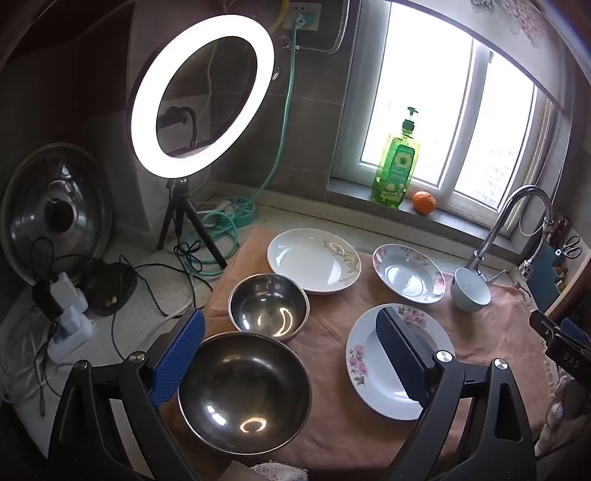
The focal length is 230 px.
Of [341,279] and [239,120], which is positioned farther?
[341,279]

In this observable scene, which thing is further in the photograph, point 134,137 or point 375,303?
point 375,303

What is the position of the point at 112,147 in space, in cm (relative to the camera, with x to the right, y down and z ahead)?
(-37.3, -20.6, 33.0)

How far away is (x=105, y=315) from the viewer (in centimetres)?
31.0

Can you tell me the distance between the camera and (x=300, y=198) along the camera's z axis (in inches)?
25.17

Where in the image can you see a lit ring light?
(202, 96)

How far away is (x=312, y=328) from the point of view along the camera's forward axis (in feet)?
1.114

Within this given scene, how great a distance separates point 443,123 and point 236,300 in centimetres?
75.2

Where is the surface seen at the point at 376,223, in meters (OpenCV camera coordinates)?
(0.245, -0.064, 0.619)

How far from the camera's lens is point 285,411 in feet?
0.667

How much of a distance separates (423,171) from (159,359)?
2.639 feet

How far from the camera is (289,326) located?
1.041ft

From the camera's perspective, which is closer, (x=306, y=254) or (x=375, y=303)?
(x=375, y=303)

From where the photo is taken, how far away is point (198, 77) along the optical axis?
1.308ft

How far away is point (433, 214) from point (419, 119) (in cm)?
30.4

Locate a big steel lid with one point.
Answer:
(55,212)

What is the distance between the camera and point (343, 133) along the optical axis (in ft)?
1.997

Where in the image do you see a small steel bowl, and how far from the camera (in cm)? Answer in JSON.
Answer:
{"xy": [269, 306], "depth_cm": 33.8}

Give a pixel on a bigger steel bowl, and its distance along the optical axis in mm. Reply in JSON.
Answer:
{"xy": [245, 389], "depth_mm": 221}

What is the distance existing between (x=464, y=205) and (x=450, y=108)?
349 mm

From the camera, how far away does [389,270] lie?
0.466 meters
